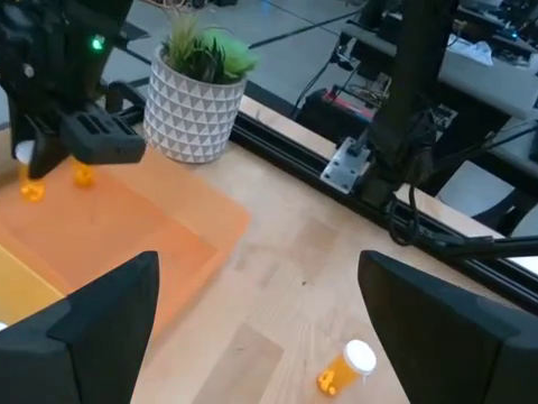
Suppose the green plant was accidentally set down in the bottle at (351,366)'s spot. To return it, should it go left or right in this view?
Left.
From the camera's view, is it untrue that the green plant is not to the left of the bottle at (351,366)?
Yes.
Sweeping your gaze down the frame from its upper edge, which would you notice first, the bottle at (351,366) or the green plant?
The green plant.
